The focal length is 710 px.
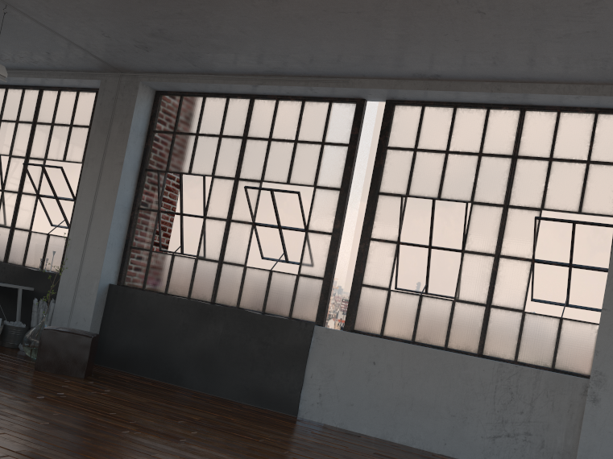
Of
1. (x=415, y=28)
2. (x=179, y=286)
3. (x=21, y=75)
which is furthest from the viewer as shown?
(x=21, y=75)

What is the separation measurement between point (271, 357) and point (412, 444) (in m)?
1.58

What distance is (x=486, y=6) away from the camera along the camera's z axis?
16.5 ft

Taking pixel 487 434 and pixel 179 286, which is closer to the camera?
pixel 487 434

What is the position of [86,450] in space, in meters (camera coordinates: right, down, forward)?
(-1.23, 1.23, 3.88)

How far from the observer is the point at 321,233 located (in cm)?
711

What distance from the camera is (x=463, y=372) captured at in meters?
6.16

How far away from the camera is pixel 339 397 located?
6568 millimetres

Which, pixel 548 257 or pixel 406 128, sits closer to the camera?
pixel 548 257

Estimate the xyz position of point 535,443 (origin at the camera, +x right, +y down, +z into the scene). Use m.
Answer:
(1.88, 1.76, 5.82)

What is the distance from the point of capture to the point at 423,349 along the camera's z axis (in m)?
6.34

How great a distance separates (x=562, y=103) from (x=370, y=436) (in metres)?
3.37

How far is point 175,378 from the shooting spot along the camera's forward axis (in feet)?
23.9

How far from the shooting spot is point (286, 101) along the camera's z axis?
7557 millimetres

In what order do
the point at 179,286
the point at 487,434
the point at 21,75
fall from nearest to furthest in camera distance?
the point at 487,434, the point at 179,286, the point at 21,75

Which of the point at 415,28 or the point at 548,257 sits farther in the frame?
the point at 548,257

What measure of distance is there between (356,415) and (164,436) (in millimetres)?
2336

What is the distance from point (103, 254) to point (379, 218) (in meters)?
3.08

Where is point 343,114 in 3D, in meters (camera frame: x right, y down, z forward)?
(0.37, -1.14, 7.26)

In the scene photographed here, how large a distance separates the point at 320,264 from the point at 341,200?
0.66 m

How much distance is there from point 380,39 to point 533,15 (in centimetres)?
128

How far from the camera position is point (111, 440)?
4241 millimetres

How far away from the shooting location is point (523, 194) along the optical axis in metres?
6.39
